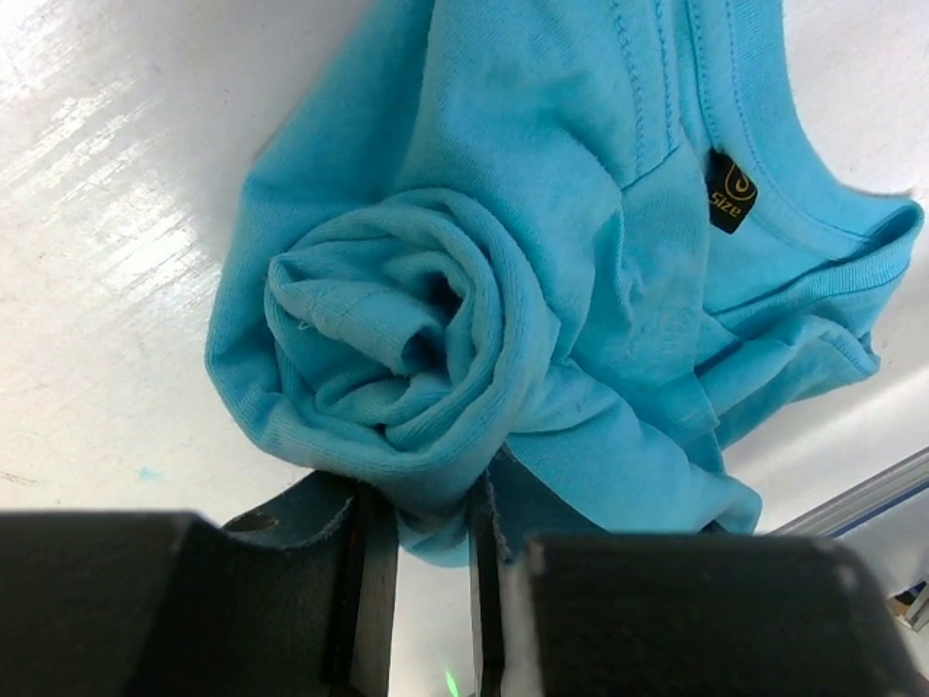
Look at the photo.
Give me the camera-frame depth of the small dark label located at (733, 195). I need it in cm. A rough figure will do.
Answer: Around 15 cm
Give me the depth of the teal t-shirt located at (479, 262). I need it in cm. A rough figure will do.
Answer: Around 11 cm
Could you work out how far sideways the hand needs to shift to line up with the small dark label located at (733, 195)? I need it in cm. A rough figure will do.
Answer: Right: 8 cm
